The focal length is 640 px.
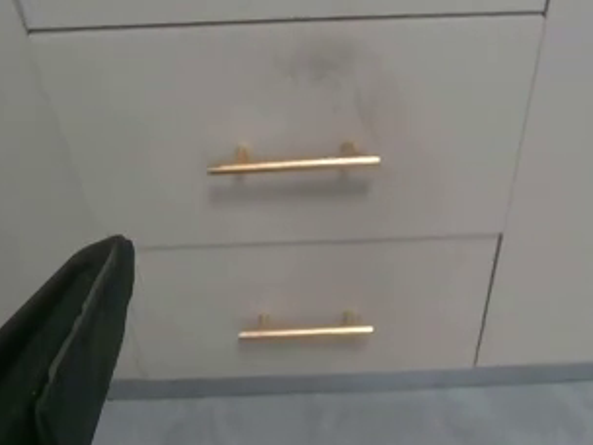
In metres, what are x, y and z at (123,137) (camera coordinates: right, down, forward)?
(-0.145, -0.071, 0.553)

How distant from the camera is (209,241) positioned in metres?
0.620

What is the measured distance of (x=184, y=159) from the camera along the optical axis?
0.564 meters

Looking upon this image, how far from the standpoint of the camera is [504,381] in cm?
83.5

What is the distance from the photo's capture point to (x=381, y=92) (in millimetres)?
520

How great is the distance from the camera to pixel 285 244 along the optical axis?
0.621m

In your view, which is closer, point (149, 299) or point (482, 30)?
point (482, 30)

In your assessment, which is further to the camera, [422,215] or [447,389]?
[447,389]

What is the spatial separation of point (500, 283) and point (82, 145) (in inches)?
16.74

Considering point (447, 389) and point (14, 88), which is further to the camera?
point (447, 389)

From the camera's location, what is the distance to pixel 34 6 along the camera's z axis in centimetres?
48.6

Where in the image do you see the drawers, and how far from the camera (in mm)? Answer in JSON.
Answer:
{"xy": [293, 133], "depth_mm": 546}

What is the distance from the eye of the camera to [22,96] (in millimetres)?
534

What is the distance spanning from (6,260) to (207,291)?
0.659 feet

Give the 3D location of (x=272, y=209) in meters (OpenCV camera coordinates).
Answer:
(-0.022, -0.011, 0.594)

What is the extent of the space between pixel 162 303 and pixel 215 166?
0.188 metres

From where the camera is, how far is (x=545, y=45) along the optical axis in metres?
0.493

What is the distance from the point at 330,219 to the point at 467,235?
0.135 meters
